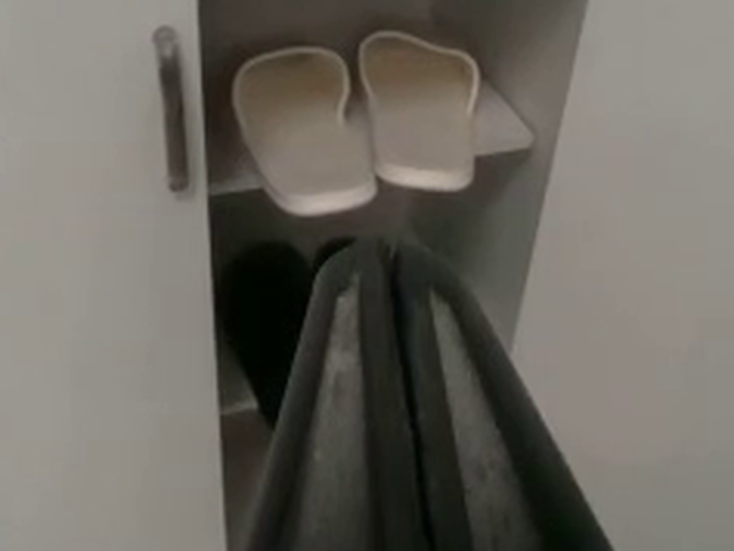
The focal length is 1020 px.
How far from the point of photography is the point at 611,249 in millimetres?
597

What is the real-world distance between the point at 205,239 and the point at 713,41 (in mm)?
262

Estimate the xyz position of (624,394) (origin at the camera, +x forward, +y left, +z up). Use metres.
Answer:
(0.657, -0.162, -0.076)

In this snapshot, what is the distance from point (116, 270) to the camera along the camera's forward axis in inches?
19.67

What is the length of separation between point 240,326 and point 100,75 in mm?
333

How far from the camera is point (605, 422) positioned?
676 mm

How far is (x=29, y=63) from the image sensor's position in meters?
0.419

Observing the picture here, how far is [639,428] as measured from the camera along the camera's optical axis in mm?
666

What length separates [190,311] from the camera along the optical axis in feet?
1.748

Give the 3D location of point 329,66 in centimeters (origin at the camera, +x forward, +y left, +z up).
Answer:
(61.4, 2.3, 12.4)

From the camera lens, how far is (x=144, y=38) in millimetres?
430

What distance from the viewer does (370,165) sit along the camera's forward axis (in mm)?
573

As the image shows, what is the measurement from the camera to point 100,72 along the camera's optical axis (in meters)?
0.432

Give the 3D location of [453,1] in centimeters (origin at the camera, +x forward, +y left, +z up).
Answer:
(71.0, -5.8, 18.7)

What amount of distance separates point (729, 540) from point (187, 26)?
496 mm

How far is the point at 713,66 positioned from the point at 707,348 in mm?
177
